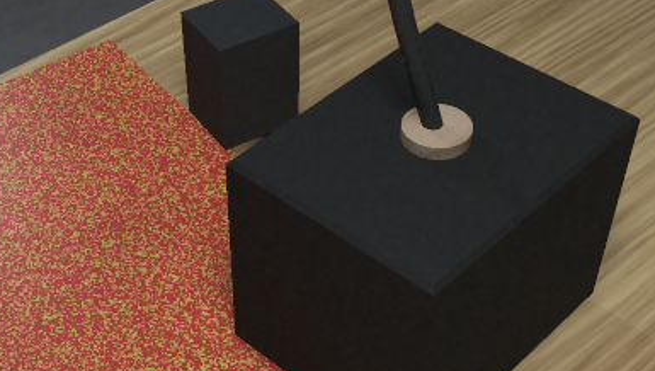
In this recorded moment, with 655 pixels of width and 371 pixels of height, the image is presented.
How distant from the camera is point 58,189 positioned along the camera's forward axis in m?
0.505

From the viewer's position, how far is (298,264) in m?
0.381

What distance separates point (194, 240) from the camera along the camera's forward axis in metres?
0.482

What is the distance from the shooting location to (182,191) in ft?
1.658

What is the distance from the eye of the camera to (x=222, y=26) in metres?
0.503

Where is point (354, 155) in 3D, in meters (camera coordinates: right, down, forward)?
(0.009, -0.010, 0.382)

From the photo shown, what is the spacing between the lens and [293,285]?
39.0 centimetres

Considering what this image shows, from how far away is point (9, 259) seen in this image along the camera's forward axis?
1.545 ft

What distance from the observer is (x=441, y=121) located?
1.266ft

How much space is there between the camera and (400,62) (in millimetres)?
423
